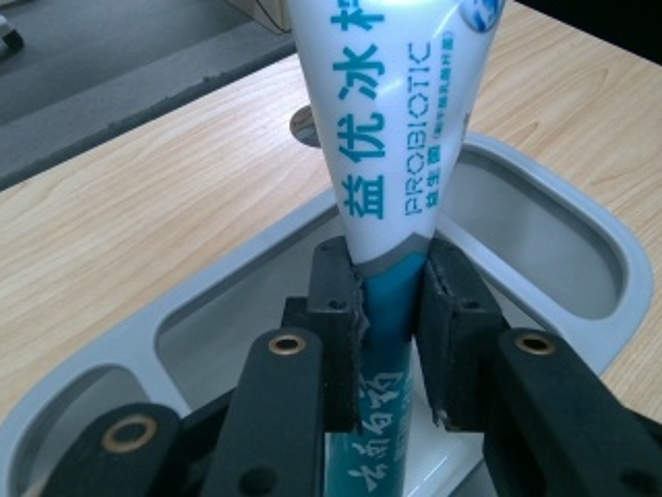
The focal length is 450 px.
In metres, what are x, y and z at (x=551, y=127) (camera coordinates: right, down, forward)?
(0.153, -0.084, 0.308)

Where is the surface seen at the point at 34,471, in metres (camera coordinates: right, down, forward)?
(-0.061, 0.045, 0.092)

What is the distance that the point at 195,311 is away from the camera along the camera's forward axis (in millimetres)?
110

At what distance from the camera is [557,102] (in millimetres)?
324

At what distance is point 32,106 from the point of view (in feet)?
4.256

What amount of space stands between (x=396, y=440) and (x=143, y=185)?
0.786 ft

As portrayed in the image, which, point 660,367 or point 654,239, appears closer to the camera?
point 660,367

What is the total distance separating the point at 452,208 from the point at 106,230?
204mm

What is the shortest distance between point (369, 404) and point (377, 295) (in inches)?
0.97

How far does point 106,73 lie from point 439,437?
1.543 m

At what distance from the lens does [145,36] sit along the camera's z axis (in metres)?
1.511

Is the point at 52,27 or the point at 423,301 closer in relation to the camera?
the point at 423,301

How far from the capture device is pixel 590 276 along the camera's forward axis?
0.122 meters

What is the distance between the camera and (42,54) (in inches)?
57.15

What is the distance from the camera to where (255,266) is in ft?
0.376

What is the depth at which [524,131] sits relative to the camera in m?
0.306
